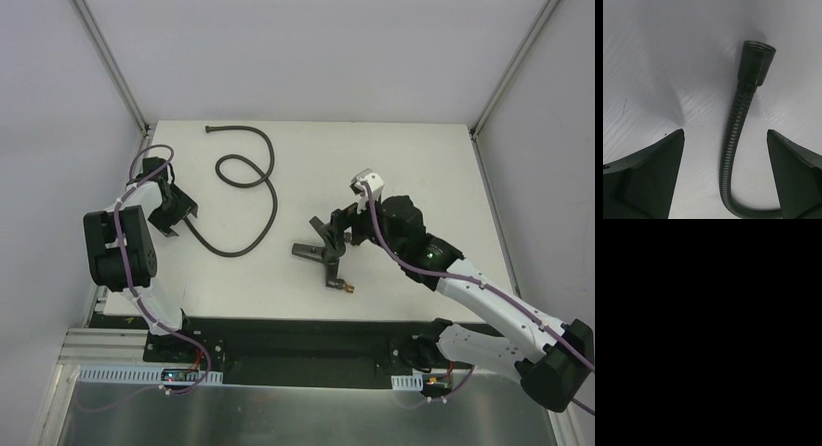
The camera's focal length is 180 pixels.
Distance (the dark nut near (758, 56), the hose near (735, 128)):
2.5 in.
depth at point (818, 57):
5.3 in.
closest between the dark nut near (758, 56) and the hose near (735, 128):
The dark nut.
Euclidean distance point (818, 57) to point (619, 51):
5.7 in.
deeper of point (748, 42) and point (790, 110):
Point (790, 110).
camera depth of point (751, 42):
4.6 in.
closer one (point (721, 198), point (802, 40)):
Point (802, 40).
point (619, 51) camera distance:
4.9 in.
